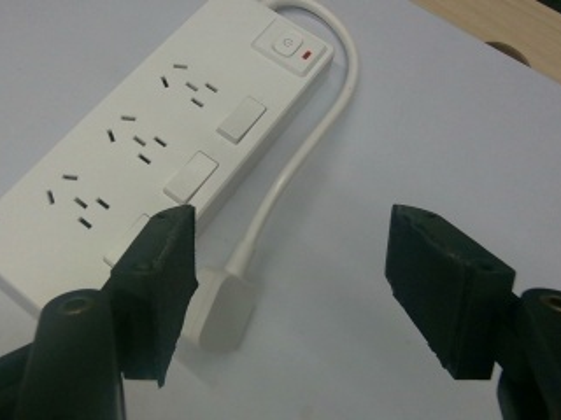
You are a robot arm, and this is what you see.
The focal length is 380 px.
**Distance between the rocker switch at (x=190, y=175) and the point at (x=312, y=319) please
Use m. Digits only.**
0.099

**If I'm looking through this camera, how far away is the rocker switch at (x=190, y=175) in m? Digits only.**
0.194

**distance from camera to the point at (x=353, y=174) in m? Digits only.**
0.233

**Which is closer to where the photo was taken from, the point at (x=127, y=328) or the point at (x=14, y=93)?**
point at (x=127, y=328)

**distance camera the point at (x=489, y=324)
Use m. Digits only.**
0.075

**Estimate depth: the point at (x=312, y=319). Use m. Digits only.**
0.202

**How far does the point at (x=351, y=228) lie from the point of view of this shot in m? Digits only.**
0.221

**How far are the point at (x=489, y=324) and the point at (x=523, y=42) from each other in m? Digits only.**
0.318

